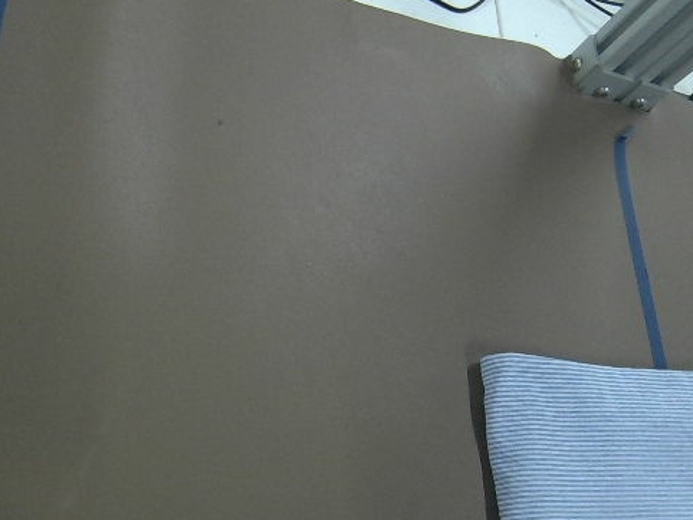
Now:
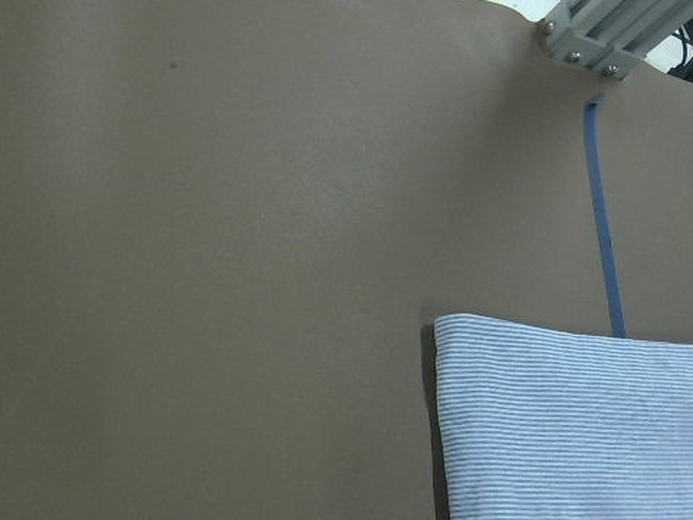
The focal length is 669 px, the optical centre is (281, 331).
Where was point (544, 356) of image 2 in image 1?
[589, 392]
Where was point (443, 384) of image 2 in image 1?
[493, 423]
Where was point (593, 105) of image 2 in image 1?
[622, 138]
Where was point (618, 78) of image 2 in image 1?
[646, 110]
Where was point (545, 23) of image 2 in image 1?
[572, 60]
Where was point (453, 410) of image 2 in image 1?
[504, 448]
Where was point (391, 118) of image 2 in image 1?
[429, 162]
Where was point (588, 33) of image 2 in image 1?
[616, 69]
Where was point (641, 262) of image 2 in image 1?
[679, 292]
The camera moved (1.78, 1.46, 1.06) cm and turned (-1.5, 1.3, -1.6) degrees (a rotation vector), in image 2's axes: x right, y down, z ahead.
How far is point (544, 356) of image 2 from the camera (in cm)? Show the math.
Match in image 1: (589, 392)
Lens distortion: small
With the camera's turn undone = (589, 392) rotated by (1.5, -1.3, 1.6) degrees = (569, 382)
Shift in y = 382 - 356 = 26 px
Pixels from centre = 382 - 331 = 51 px
Depth = (focal length * move down - pixels from centre * move ahead) / shift = (669 * 1.46 - 51 * 1.06) / 26 = (976.74 - 54.06) / 26 = 922.68 / 26 = 35.5 cm
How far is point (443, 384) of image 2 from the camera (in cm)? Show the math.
Match in image 1: (493, 423)
Lens distortion: small
With the camera's turn undone = (493, 423) rotated by (1.5, -1.3, 1.6) degrees = (473, 410)
Shift in x = 473 - 443 = 30 px
Pixels from centre = 473 - 281 = 192 px
Depth = (focal length * move right - pixels from centre * move ahead) / shift = (669 * 1.78 - 192 * 1.06) / 30 = (1190.82 - 203.52) / 30 = 987.3 / 30 = 32.9 cm
